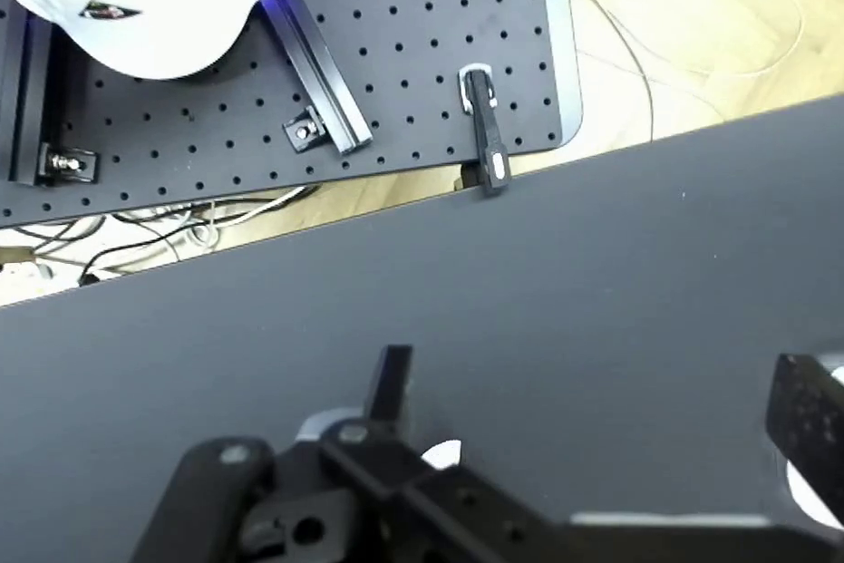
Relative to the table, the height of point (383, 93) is 0.0 centimeters.
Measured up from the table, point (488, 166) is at 2.2 centimeters.
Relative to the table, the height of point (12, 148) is 1.8 centimeters.
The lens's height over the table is 60.1 centimeters.
